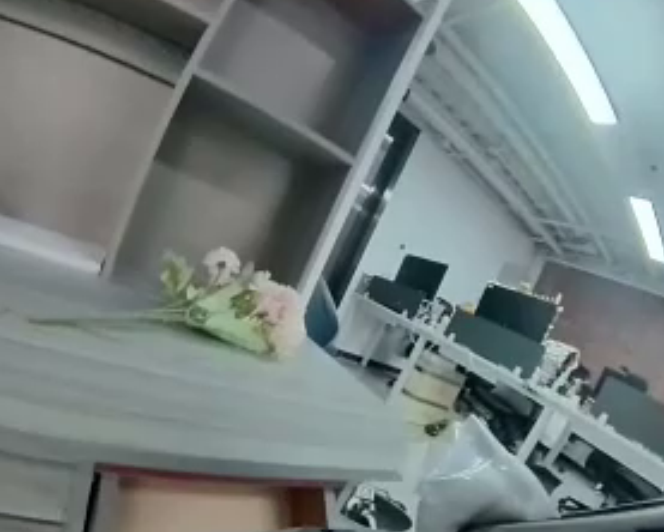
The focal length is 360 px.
Comparing how far the desk at (37, 363) and point (459, 135) are from the camera, the nearer is the desk at (37, 363).
Comparing how far point (610, 180) and point (22, 439) are from the camera, the nearer is point (22, 439).
Comparing how far point (506, 75) and point (495, 240) are from the camera, the nearer is point (506, 75).
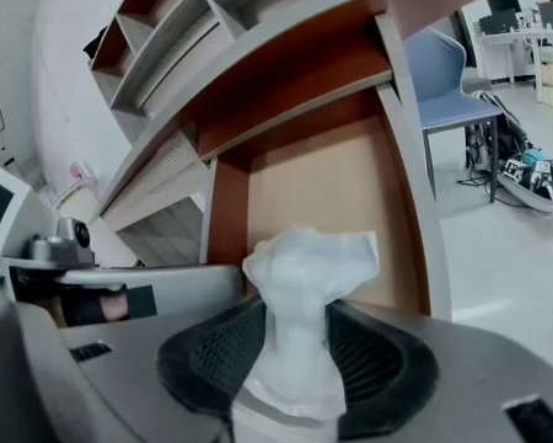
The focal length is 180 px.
Comparing how far the drawer at (327, 183) and the wad at (311, 266) are from the camera, the nearer is the wad.
Comparing how far the chair at (444, 69) and point (290, 170) are from the camera, the nearer is point (290, 170).
Comparing how far point (317, 94) and point (434, 250) are from the camera, the nearer is point (434, 250).
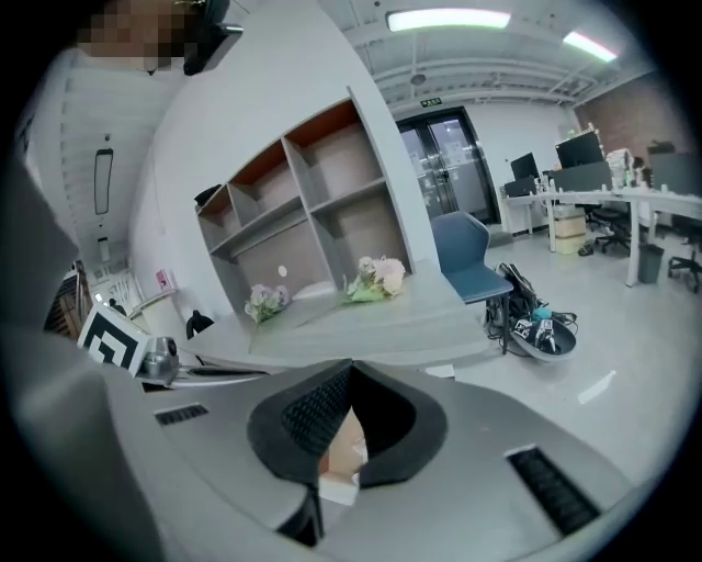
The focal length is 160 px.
Comparing how far the blue chair at (466, 254) and point (278, 205) are from the camera, the nearer is point (278, 205).
Comparing how far point (361, 358) and point (228, 179) are from the camera, the nearer is point (361, 358).
Comparing how far point (499, 226) and point (270, 263) are from the camera, the nearer is point (270, 263).
